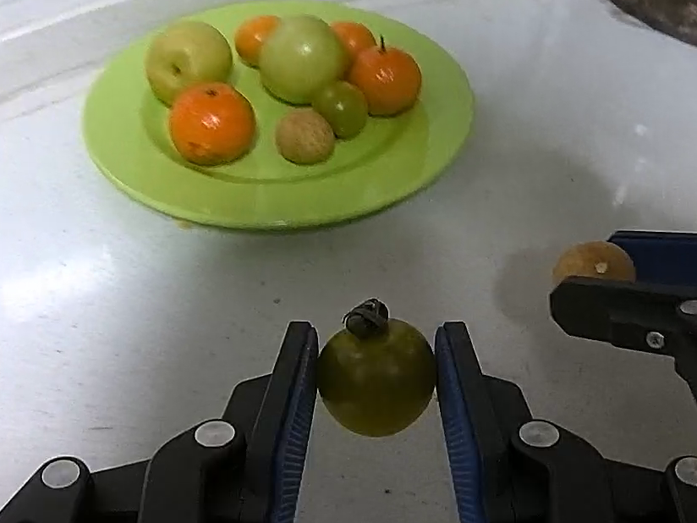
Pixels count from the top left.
Determine whether the small olive-green fruit at (375, 377) is wider than 5 cm.
no
Camera distance of the green plate at (433, 139) (cm)? Leave out the unit.
26.5
So how far away from us is the small olive-green fruit at (375, 377) in this picture (cm)? Leave out the unit.
10.8
